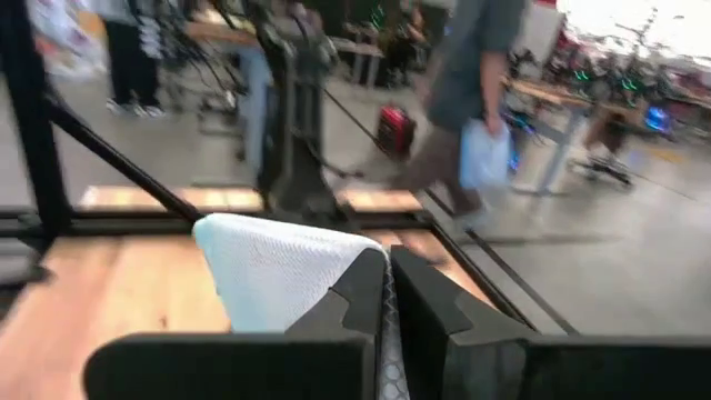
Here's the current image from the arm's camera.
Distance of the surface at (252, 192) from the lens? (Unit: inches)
32.9 in.

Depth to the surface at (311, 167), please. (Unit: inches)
Its depth is about 15.7 in.

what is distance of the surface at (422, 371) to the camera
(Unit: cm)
Maybe 7.2 cm.

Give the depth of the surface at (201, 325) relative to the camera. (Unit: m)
That's 0.499 m.

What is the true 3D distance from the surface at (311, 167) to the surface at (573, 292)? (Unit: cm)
About 224.3 cm apart.

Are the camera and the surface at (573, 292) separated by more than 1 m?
yes

